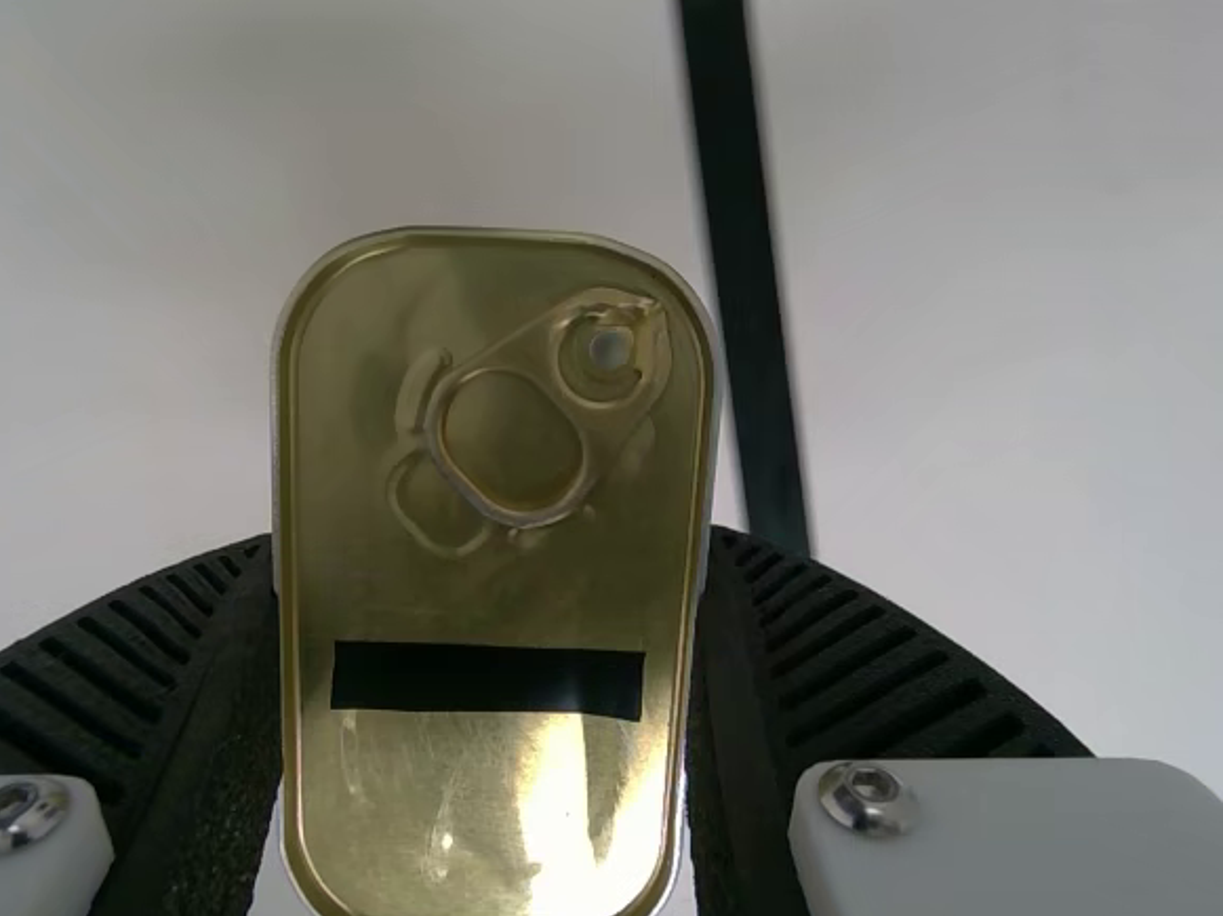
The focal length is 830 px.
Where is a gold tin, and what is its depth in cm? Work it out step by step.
Location: (495, 394)
Endpoints: (281, 594), (697, 594)
Size in pixels = 697 - 281 = 416 px
Physical size ≈ 5.2 cm
Distance from the camera = focal length * physical size / size in pixels = 830 * 5.2 / 416 = 10.4 cm
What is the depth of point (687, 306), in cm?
9.8
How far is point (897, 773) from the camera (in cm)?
6.6
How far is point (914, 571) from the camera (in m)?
0.225
